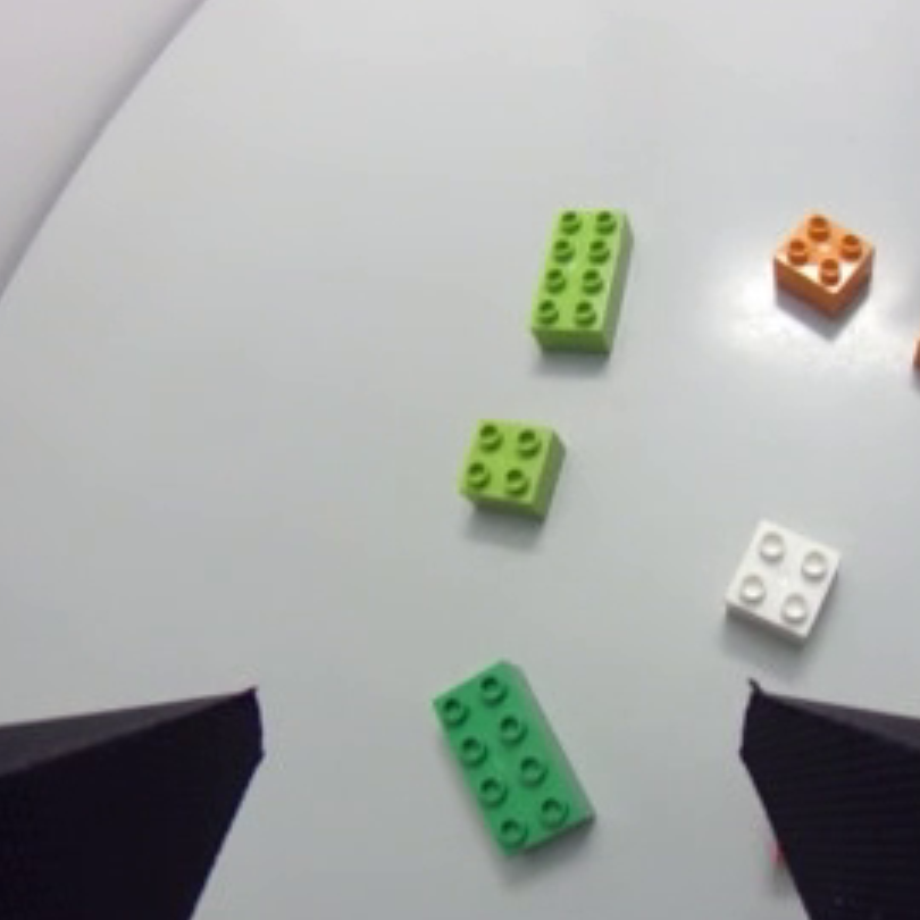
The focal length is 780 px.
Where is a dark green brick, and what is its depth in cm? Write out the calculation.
Location: (516, 758)
Endpoints: (465, 782), (557, 736)
Span in pixels = √((557 − 465)² + (782 − 736)²) = 103 px
Physical span ≈ 3.6 cm
Depth = focal length × physical span ÷ span in pixels = 780 × 3.6 ÷ 103 = 27.3 cm
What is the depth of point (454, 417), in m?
0.333
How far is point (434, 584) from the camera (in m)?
0.310
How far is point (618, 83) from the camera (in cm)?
37.1
